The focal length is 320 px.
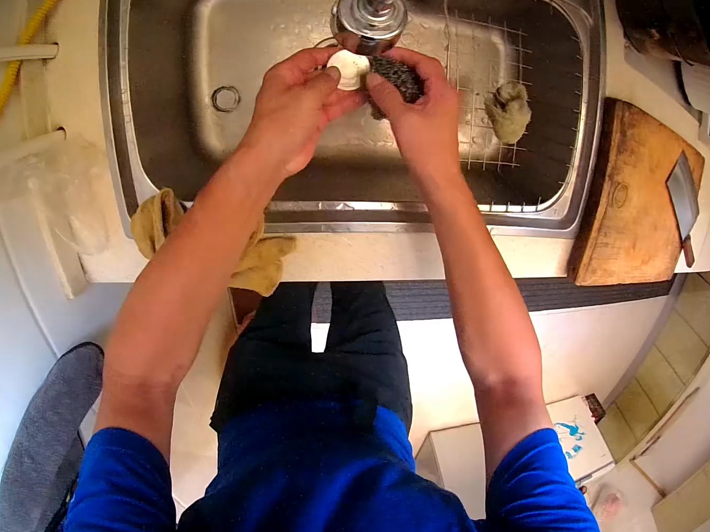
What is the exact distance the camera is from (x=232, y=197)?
0.797 feet

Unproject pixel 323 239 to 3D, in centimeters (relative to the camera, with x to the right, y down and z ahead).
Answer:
(-3.9, -3.3, 39.9)

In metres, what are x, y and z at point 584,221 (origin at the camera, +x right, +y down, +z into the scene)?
(0.368, -0.071, 0.412)

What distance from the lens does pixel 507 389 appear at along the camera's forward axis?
295mm

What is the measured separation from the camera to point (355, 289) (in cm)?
65.6

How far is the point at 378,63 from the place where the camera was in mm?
270

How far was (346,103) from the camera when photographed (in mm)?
301

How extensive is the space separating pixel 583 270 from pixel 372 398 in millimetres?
406

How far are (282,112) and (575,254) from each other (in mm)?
480

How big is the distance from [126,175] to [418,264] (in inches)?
15.98

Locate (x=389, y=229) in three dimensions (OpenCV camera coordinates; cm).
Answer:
(4.4, -4.5, 40.0)

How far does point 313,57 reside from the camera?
0.260 meters

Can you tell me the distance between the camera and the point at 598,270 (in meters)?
0.442

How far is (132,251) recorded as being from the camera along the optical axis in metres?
0.376

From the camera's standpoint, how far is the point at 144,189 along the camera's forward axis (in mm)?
340

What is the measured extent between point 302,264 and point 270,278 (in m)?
0.045
